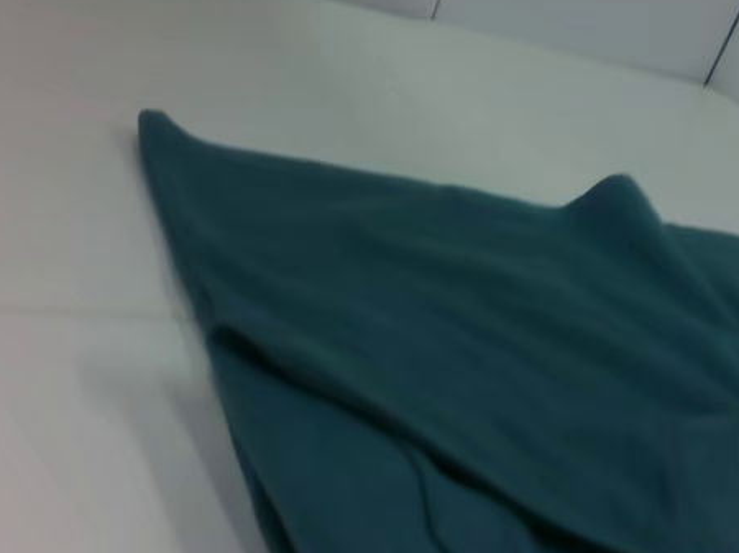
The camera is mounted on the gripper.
the point at column 353, row 53 range from camera (inches) = 31.4
farther item, the point at column 266, row 63 vs the point at column 28, row 273 = point at column 266, row 63
sensor-to-point at column 289, row 545 distance (inches) = 10.8
est. distance the point at column 28, row 273 to the point at column 36, row 383 (inches) = 2.6
